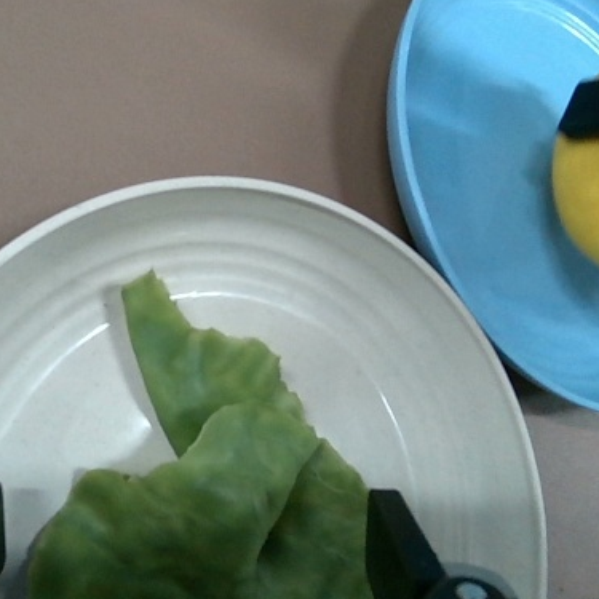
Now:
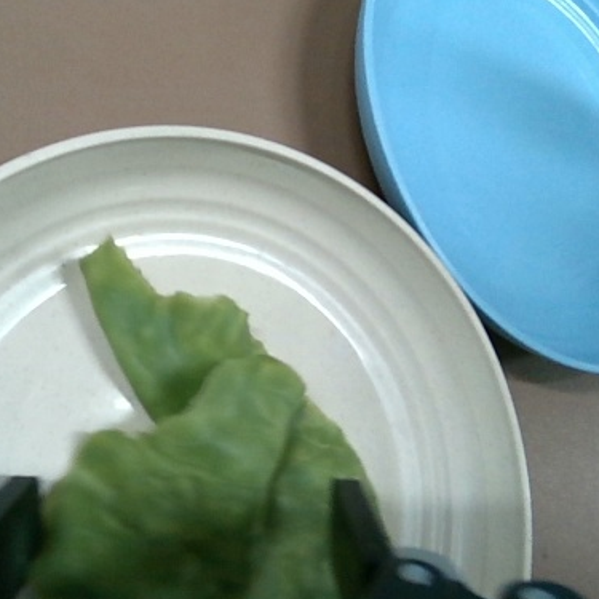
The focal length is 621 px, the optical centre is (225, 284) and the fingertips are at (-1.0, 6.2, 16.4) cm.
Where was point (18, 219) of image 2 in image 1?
[66, 262]
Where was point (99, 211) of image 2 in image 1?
[141, 254]
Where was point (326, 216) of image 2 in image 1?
[355, 260]
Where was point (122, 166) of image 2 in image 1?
[163, 213]
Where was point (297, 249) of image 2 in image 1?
[328, 292]
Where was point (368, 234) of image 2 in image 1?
[395, 278]
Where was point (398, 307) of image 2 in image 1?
[423, 349]
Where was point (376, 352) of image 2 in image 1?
[399, 392]
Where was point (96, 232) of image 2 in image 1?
[138, 271]
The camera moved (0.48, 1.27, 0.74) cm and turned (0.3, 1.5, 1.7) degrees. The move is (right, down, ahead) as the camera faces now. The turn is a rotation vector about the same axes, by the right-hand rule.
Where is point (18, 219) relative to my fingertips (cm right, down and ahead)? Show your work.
In image 1: (66, 262)
Lens distortion: small
Without the rotation = (66, 262) rotated by (-0.3, -1.5, -1.7) degrees = (48, 270)
Shift in y = 270 - 219 = 51 px
Pixels from centre = 270 - 284 = -14 px
Depth = (focal length × move down - pixels from centre × move ahead) / shift = (621 × 1.27 - (-14) × 0.74) / 51 = (788.67 - (-10.36)) / 51 = 799.03 / 51 = 15.7 cm
Right of the camera = (x - centre x) × depth / focal length = (18 - 225) × 15.7 / 621 = -5.2 cm
Down from the camera = (y - centre y) × depth / focal length = (219 - 284) × 15.7 / 621 = -1.6 cm
Offset = (right, down, depth) - fingertips = (-5.2, -1.6, 15.7) - (-1.0, 6.2, 16.4) = (-4.2, -7.8, -0.7) cm
Between the fingers? no
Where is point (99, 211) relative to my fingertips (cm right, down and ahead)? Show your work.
In image 1: (141, 254)
Lens distortion: small
Without the rotation = (141, 254) rotated by (-0.3, -1.5, -1.7) degrees = (124, 260)
Shift in y = 260 - 211 = 49 px
Pixels from centre = 260 - 284 = -24 px
Depth = (focal length × move down - pixels from centre × move ahead) / shift = (621 × 1.27 - (-24) × 0.74) / 49 = (788.67 - (-17.76)) / 49 = 806.43 / 49 = 16.5 cm
Right of the camera = (x - centre x) × depth / focal length = (99 - 225) × 16.5 / 621 = -3.3 cm
Down from the camera = (y - centre y) × depth / focal length = (211 - 284) × 16.5 / 621 = -1.9 cm
Offset = (right, down, depth) - fingertips = (-3.3, -1.9, 16.5) - (-1.0, 6.2, 16.4) = (-2.3, -8.1, 0.1) cm
Between the fingers? no
